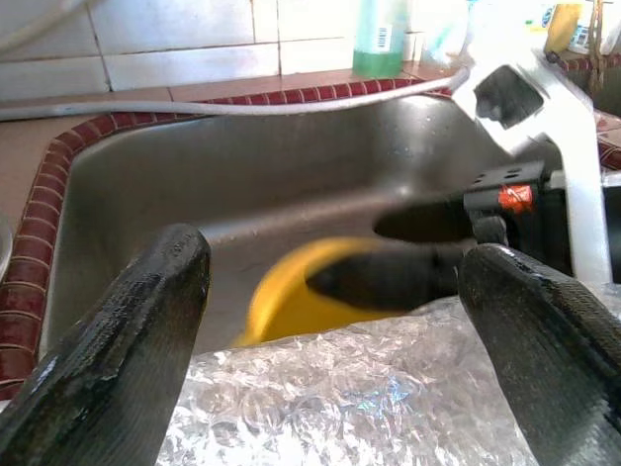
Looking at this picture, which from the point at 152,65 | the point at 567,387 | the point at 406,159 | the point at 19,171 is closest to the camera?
the point at 567,387

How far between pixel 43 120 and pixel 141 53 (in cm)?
12.5

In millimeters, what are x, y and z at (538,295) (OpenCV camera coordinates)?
(43, 12, 75)

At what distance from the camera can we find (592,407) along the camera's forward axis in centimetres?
6.2

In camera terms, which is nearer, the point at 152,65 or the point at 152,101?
the point at 152,101

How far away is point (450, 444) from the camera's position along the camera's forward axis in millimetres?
98

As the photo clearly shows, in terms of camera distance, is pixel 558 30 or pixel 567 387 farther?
pixel 558 30

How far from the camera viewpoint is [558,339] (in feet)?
0.224

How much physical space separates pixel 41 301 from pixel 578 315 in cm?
21.0

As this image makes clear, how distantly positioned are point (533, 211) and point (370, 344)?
0.086 metres

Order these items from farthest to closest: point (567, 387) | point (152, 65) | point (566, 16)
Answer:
point (566, 16) → point (152, 65) → point (567, 387)

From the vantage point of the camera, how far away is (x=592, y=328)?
0.065 meters

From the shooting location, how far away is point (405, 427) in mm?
100

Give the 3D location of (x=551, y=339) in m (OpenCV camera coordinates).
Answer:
(0.042, 0.019, 0.070)

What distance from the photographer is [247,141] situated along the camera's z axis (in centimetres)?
41.5

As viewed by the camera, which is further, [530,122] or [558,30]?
[558,30]

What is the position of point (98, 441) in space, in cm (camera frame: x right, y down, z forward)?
(-3.0, 3.0, 5.7)

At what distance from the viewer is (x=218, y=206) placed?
442 mm

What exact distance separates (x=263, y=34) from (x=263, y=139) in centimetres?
13.6

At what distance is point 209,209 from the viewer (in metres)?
0.439

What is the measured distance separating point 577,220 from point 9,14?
0.468 metres

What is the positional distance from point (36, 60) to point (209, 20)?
17.4 centimetres

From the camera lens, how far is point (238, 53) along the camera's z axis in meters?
0.458
